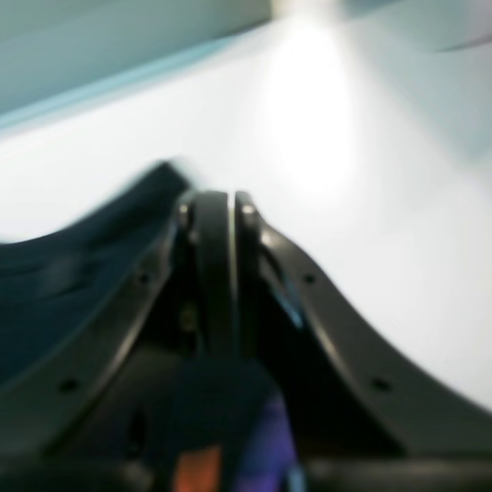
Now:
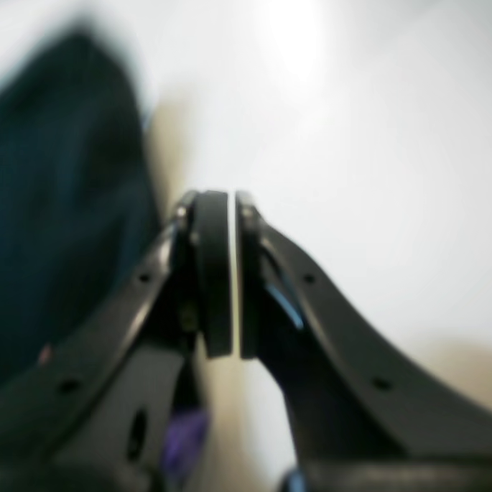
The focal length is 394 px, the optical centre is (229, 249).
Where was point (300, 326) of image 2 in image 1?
on the gripper
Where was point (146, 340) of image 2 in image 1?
on the gripper
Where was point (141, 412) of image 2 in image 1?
on the gripper
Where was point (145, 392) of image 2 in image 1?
on the gripper
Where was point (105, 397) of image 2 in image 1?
on the gripper
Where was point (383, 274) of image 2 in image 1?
hidden
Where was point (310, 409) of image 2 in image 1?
on the gripper
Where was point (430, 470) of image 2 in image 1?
on the gripper
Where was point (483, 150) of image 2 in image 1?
out of view
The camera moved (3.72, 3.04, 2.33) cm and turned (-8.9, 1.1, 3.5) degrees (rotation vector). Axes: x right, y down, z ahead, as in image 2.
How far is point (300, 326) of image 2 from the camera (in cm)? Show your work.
Match in image 1: it moves with the camera, so can't triangulate
Estimated depth: about 7.3 cm
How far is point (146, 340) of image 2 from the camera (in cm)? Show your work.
Match in image 1: it moves with the camera, so can't triangulate
Estimated depth: about 7.4 cm
